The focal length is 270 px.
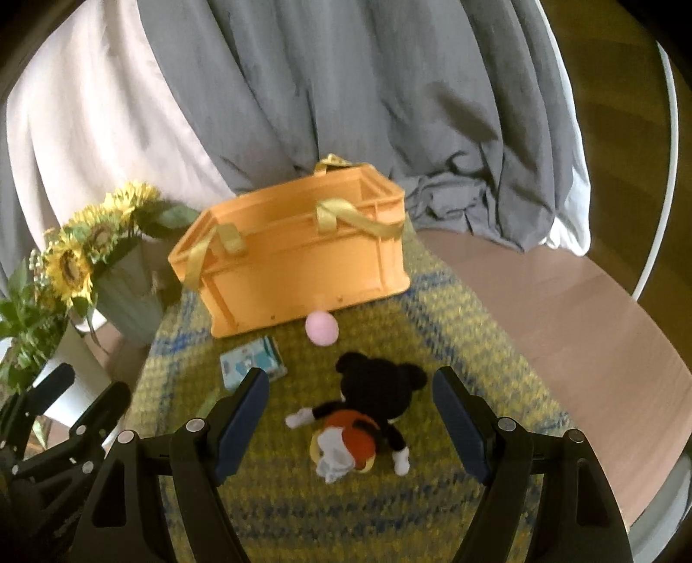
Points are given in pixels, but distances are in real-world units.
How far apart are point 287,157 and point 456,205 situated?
1.049 feet

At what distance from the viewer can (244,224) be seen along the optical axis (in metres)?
0.422

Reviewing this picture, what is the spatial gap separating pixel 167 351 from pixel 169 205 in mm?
259

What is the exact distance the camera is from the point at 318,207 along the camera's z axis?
0.261m

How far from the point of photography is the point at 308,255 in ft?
1.002

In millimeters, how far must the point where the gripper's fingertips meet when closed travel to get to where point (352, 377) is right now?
97

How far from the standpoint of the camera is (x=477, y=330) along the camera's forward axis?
29.1cm

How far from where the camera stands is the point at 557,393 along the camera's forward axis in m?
0.205

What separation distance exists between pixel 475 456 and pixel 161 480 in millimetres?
316

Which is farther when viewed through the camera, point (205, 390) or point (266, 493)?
point (205, 390)

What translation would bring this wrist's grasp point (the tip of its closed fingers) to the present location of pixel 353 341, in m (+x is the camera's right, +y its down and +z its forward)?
(0.003, 0.016, 0.183)

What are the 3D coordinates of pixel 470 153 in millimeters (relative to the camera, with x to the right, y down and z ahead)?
(232, -278, 421)

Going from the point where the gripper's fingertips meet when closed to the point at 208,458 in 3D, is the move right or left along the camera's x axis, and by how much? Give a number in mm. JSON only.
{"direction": "left", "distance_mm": 42}

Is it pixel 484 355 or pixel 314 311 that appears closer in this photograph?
pixel 484 355

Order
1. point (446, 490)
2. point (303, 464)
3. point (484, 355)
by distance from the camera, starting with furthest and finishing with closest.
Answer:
1. point (484, 355)
2. point (303, 464)
3. point (446, 490)

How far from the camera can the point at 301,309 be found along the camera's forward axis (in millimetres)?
350

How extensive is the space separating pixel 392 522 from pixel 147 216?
0.540 meters

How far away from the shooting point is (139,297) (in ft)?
1.077

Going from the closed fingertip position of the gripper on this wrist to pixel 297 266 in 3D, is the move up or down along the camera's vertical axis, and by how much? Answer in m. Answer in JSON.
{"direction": "up", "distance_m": 0.073}

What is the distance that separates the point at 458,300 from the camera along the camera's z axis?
1.099 ft

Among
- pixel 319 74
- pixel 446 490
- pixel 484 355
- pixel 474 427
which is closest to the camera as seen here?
pixel 474 427

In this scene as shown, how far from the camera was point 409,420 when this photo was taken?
22.6 centimetres

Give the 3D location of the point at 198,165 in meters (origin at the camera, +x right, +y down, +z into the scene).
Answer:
(-0.298, -0.260, 0.416)

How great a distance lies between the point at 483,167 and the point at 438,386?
0.490 meters

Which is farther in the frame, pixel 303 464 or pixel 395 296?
pixel 395 296

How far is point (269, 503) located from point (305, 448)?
0.216 feet

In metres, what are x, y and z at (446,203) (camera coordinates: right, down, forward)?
(0.184, -0.179, 0.462)
